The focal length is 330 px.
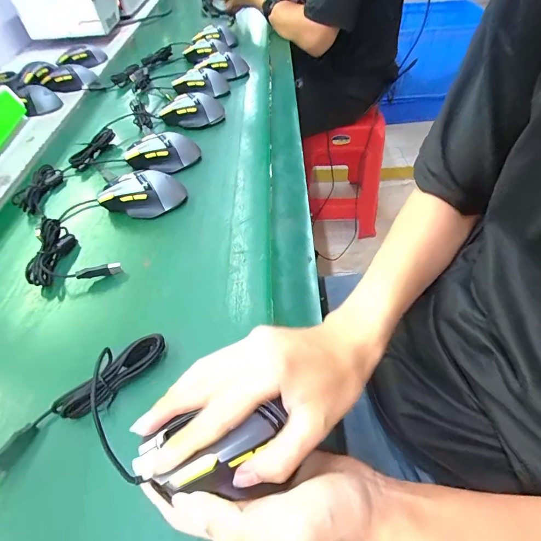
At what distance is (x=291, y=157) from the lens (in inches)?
20.63

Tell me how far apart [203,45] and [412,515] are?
0.96 meters

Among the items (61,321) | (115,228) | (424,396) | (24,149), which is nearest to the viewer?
(424,396)

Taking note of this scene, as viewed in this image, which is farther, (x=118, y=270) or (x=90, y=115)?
(x=90, y=115)

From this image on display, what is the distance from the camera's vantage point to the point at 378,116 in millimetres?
1115

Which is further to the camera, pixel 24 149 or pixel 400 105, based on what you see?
pixel 400 105

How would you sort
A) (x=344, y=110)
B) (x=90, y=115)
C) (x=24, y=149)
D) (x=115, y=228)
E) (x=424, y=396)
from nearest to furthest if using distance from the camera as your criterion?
1. (x=424, y=396)
2. (x=115, y=228)
3. (x=24, y=149)
4. (x=90, y=115)
5. (x=344, y=110)

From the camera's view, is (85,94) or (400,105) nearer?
(85,94)

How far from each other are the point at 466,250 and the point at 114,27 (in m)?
1.09

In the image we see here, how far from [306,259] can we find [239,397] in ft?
0.70

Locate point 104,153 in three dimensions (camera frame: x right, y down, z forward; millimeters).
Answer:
(-274, -194, 547)

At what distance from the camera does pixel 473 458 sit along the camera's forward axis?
27.8 cm

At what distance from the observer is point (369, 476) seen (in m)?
0.22

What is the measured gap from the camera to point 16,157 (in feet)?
1.81

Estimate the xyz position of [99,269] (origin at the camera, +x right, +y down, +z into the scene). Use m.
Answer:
(-0.197, -0.001, 0.381)

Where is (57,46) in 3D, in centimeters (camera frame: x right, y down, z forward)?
(-57.5, -60.4, 89.3)

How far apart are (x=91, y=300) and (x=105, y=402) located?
0.445 ft

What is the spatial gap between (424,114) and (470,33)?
0.46 meters

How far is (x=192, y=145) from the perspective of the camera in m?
0.54

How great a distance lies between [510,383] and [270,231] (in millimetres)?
289

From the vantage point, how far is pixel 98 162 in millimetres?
537

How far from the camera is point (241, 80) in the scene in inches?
29.12

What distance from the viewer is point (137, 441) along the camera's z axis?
289mm
